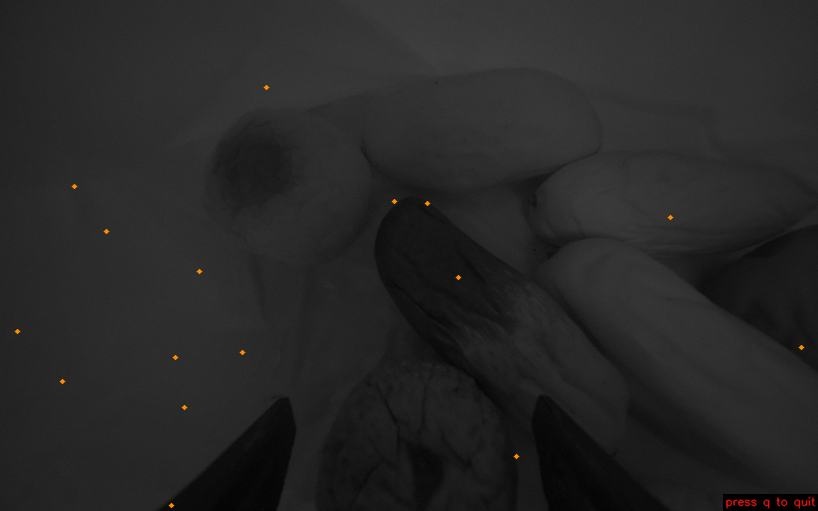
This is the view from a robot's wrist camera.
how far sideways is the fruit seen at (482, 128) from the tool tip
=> right: 34 mm
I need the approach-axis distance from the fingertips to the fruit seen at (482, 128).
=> roughly 78 mm
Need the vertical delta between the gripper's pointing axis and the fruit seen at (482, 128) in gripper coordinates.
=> up: 74 mm
